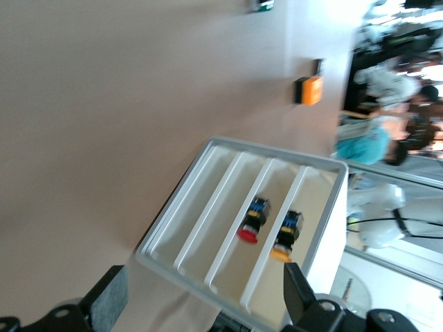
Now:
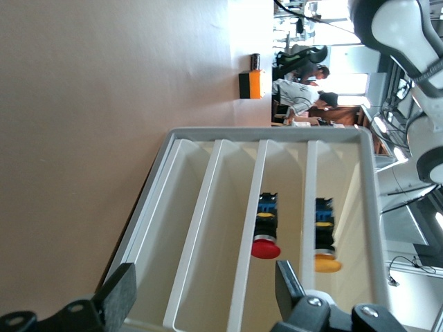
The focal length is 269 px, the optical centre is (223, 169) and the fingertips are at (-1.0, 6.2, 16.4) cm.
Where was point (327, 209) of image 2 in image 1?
[295, 219]
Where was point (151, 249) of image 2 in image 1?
[182, 218]
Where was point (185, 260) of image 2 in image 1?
[195, 231]
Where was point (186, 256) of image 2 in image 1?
[196, 229]
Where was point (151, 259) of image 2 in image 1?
[181, 224]
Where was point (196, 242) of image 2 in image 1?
[206, 221]
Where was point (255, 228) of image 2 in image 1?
[243, 221]
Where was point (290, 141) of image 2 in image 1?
[292, 162]
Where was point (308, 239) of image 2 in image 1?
[271, 237]
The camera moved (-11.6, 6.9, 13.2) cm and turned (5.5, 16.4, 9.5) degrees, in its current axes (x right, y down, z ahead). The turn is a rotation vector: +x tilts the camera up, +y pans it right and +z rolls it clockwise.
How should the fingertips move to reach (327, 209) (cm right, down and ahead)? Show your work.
Match in image 1: (295, 219)
Lens distortion: small
Corrected for the turn = (295, 219) rotated by (-5.5, -16.4, -9.5) degrees = (226, 238)
Parallax in x = 226 - 327 = -101 px
Pixels from centre = 226 - 223 = 3 px
Depth = (focal length · move right - pixels from centre · move ahead) / parallax = (269 · (-11.6) - 3 · 13.2) / (-101) = (-3120.4 - 39.6) / (-101) = -3160 / (-101) = 31.3 cm
Right of the camera = (x - centre x) · depth / focal length = (327 - 223) · 31.3 / 269 = 12.1 cm
Down from the camera = (y - centre y) · depth / focal length = (209 - 169) · 31.3 / 269 = 4.7 cm
From the fingertips = (right, down, depth) - fingertips = (12.1, 4.7, 31.3) - (-1.0, 6.2, 16.4) = (13.1, -1.5, 14.9) cm
Between the fingers? no
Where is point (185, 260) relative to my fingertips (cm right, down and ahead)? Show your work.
Match in image 1: (195, 231)
Lens distortion: small
Corrected for the turn = (195, 231) rotated by (-5.5, -16.4, -9.5) degrees = (125, 275)
Parallax in x = 125 - 185 = -60 px
Pixels from centre = 125 - 223 = -98 px
Depth = (focal length · move right - pixels from centre · move ahead) / parallax = (269 · (-11.6) - (-98) · 13.2) / (-60) = (-3120.4 - (-1293.6)) / (-60) = -1826.8 / (-60) = 30.4 cm
Right of the camera = (x - centre x) · depth / focal length = (185 - 223) · 30.4 / 269 = -4.3 cm
Down from the camera = (y - centre y) · depth / focal length = (260 - 169) · 30.4 / 269 = 10.3 cm
From the fingertips = (right, down, depth) - fingertips = (-4.3, 10.3, 30.4) - (-1.0, 6.2, 16.4) = (-3.3, 4.1, 14.0) cm
Between the fingers? no
